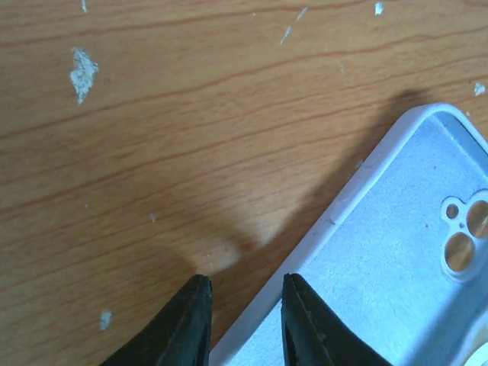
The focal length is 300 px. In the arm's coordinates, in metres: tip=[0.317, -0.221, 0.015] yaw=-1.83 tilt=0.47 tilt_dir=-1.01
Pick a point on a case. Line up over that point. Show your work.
Case: at (396, 252)
Going straight down, the gripper lands at: (239, 284)
Error right in the image ≈ 0.065 m
Error up in the image ≈ 0.006 m
Image right, in the arm's axes = (cos(yaw), sin(yaw)) = (cos(-1.83), sin(-1.83)) = (-0.256, -0.967)
Image up, in the arm's axes = (-sin(yaw), cos(yaw)) = (0.967, -0.256)
Move = error right × image right + error up × image up = 0.065 × (-0.256, -0.967) + 0.006 × (0.967, -0.256) = (-0.011, -0.064) m
New position = tip + move = (0.317, -0.221) + (-0.011, -0.064) = (0.306, -0.285) m
Length of the move = √((-0.011)² + (-0.064)²) = 0.065 m
Already lined up (within 0.02 m)? 0.065 ≥ 0.02, so no
